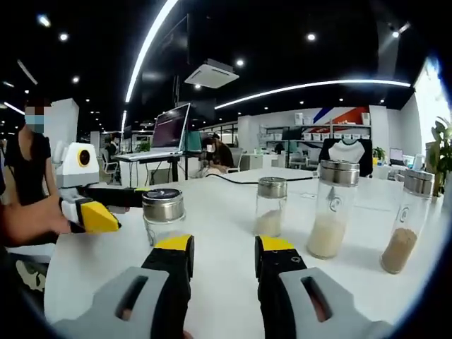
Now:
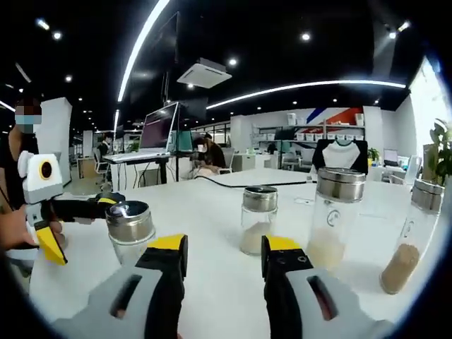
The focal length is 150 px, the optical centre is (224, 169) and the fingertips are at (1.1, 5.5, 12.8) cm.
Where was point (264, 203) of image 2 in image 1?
[275, 191]
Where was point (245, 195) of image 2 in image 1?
[259, 184]
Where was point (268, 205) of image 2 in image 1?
[279, 192]
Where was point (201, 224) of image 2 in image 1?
[215, 216]
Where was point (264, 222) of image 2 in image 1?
[275, 209]
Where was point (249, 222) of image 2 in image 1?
[262, 209]
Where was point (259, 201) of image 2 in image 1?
[271, 189]
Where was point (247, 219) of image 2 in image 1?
[261, 206]
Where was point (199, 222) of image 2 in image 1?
[212, 214]
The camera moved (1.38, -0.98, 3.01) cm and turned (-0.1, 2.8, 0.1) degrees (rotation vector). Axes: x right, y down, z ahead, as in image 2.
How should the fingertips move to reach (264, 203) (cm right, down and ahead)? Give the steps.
Match in image 1: (275, 191)
Lens distortion: small
Corrected for the turn = (275, 191) rotated by (0.1, -2.8, -0.1) degrees = (267, 190)
Disparity in y = 190 - 203 = -13 px
Pixels from centre = 190 - 169 = 21 px
Depth = (focal length × move down - pixels from centre × move ahead) / disparity = (150 × (-0.98) - 21 × 3.01) / (-13) = (-147 - 63.21) / (-13) = -210.21 / (-13) = 16.2 cm
Right of the camera ≈ 4.5 cm
Down from the camera ≈ 4.0 cm
From the fingertips = (right, down, depth) - fingertips = (4.5, 4.0, 16.2) - (1.1, 5.5, 12.8) = (3.4, -1.5, 3.4) cm
Between the fingers? no
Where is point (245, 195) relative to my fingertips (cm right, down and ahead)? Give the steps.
Match in image 1: (259, 184)
Lens distortion: small
Corrected for the turn = (259, 184) rotated by (0.1, -2.8, -0.1) degrees = (251, 184)
Disparity in y = 184 - 195 = -11 px
Pixels from centre = 184 - 169 = 15 px
Depth = (focal length × move down - pixels from centre × move ahead) / disparity = (150 × (-0.98) - 15 × 3.01) / (-11) = (-147 - 45.15) / (-11) = -192.15 / (-11) = 17.5 cm
Right of the camera = (x - centre x) × depth / focal length = (245 - 224) × 17.5 / 150 = 2.5 cm
Down from the camera = (y - centre y) × depth / focal length = (195 - 169) × 17.5 / 150 = 3.0 cm
From the fingertips = (right, down, depth) - fingertips = (2.5, 3.0, 17.5) - (1.1, 5.5, 12.8) = (1.4, -2.5, 4.7) cm
Between the fingers? no
